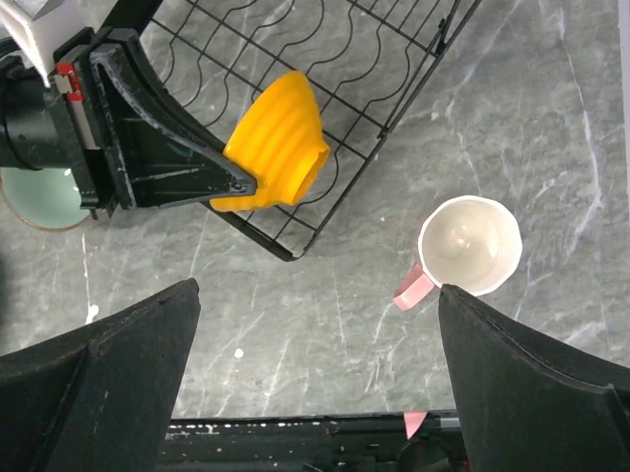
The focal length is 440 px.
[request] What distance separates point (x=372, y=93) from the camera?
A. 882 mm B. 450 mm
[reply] B
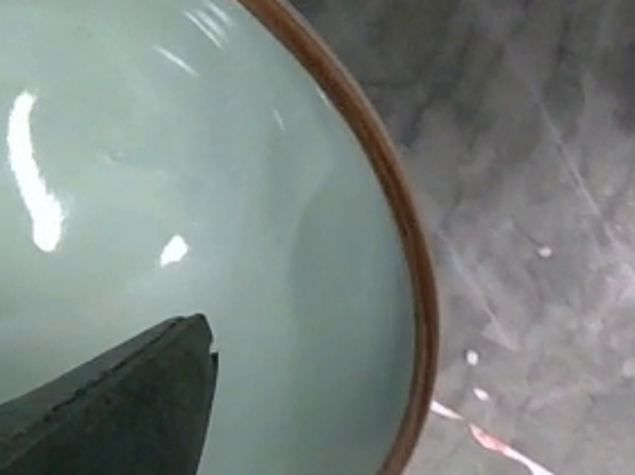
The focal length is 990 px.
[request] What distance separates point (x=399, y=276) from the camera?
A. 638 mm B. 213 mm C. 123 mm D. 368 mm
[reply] C
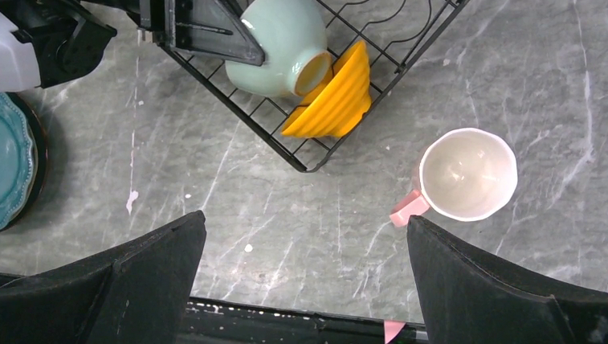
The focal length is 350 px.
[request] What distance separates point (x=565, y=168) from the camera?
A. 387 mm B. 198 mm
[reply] A
